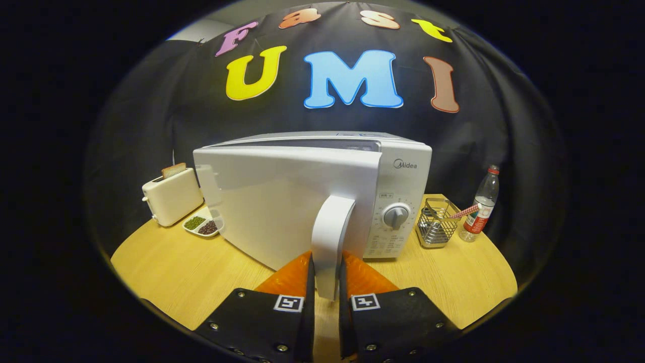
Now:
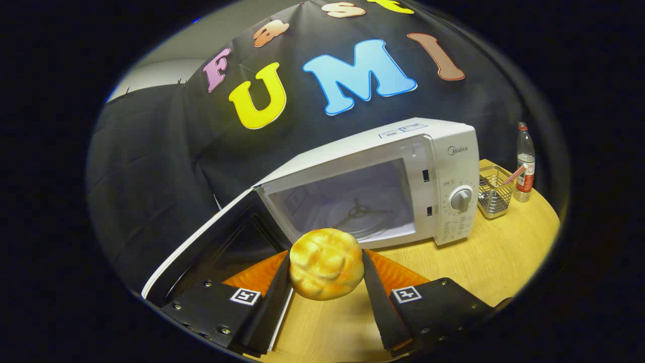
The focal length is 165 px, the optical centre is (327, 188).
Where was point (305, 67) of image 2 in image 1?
[307, 58]
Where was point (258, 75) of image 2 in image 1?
[262, 53]
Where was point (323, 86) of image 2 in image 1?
[313, 79]
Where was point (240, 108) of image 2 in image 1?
[231, 77]
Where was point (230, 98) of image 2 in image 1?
[228, 66]
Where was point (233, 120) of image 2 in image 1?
[219, 87]
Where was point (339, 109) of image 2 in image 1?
[317, 104]
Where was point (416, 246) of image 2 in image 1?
hidden
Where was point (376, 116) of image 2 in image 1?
[349, 121]
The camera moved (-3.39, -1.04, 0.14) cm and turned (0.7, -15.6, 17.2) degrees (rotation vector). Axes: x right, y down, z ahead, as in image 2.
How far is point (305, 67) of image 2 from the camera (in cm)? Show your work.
In image 1: (307, 58)
Lens distortion: too large to triangulate
Depth ≈ 46.3 cm
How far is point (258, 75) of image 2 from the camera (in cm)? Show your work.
In image 1: (262, 53)
Lens distortion: too large to triangulate
Depth ≈ 51.2 cm
